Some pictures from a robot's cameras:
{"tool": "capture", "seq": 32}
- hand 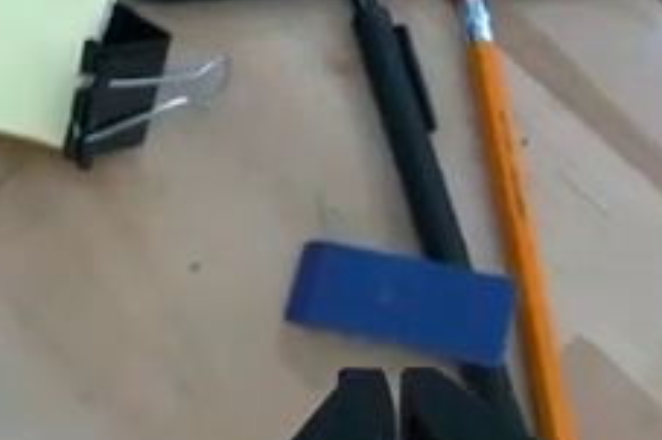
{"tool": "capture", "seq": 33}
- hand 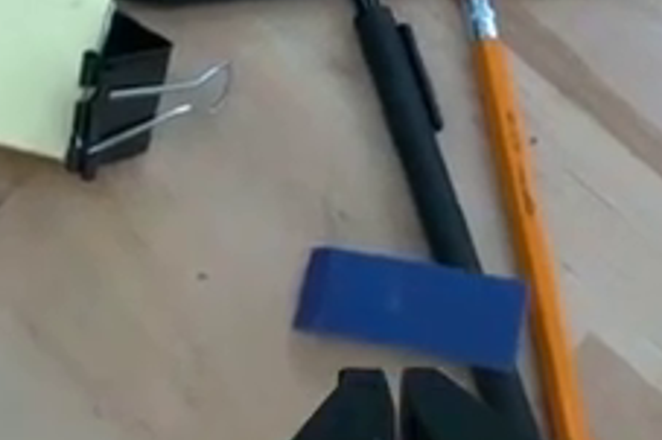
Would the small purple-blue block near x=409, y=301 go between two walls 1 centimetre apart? No.
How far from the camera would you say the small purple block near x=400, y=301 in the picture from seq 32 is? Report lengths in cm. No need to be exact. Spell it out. Twenty-two centimetres.
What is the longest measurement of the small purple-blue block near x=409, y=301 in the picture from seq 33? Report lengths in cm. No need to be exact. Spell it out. Five centimetres.
